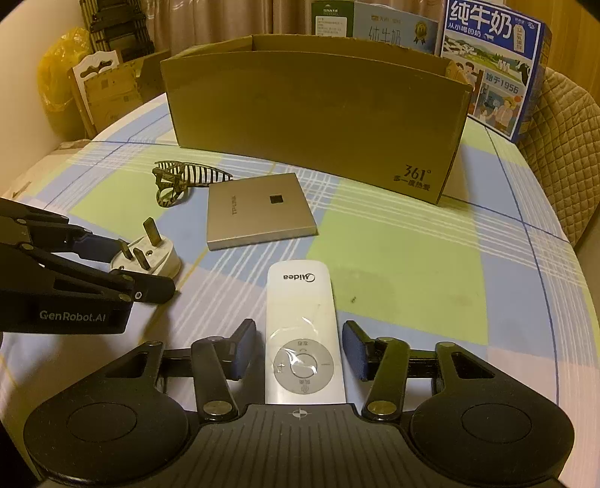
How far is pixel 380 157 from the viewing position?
0.804 feet

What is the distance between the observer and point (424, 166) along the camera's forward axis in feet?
0.760

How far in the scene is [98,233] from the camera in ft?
0.750

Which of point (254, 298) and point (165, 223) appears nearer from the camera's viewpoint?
point (254, 298)

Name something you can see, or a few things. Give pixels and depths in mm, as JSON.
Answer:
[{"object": "blue milk carton", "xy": [495, 64], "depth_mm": 340}, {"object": "white Midea remote", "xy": [300, 338], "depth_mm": 135}]

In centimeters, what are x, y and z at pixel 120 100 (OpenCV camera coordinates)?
(-79.5, -71.1, 90.7)

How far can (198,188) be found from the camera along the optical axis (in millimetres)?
273

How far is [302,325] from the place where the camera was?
0.140 meters

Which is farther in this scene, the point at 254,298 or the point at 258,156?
the point at 258,156

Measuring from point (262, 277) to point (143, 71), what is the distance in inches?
47.20

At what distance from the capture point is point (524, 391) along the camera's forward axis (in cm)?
5.0

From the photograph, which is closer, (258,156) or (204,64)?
(204,64)

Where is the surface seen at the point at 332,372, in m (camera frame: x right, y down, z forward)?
(0.016, 0.052, 0.123)

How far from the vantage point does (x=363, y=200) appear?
0.846 feet

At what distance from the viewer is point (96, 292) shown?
3.88 inches

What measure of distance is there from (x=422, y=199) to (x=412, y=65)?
0.233 metres

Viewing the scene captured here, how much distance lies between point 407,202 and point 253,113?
0.181 metres

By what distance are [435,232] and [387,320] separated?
0.349ft
